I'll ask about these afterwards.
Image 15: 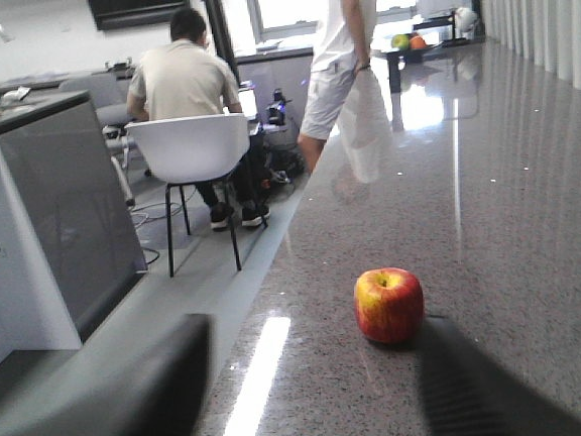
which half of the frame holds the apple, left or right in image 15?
right
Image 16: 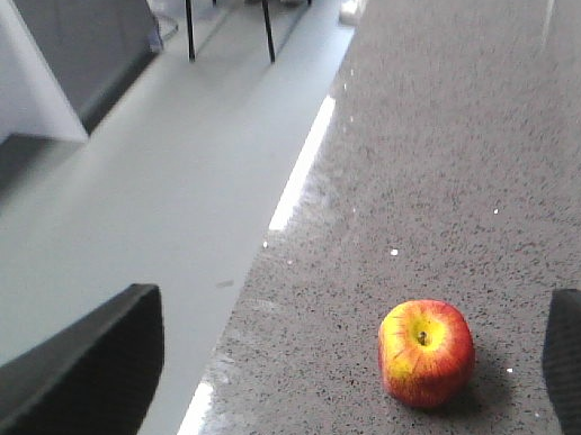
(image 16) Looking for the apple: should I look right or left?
right
